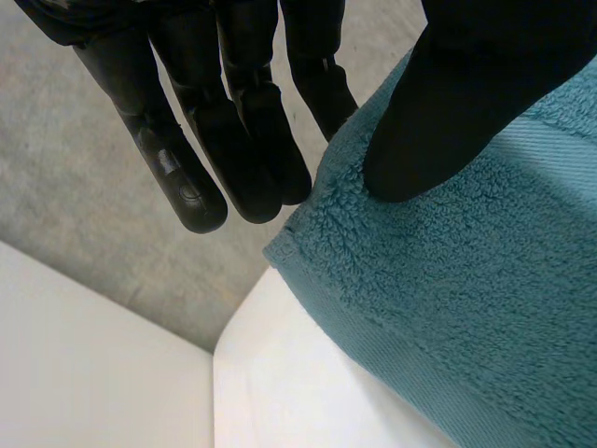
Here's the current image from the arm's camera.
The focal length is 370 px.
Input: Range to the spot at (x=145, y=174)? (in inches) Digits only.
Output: 19.3
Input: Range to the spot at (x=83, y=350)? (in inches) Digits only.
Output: 15.4
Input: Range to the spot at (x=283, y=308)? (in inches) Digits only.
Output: 17.4
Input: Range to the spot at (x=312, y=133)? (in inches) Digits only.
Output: 20.8
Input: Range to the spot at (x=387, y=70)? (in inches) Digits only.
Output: 21.1
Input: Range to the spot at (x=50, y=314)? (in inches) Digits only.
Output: 16.0
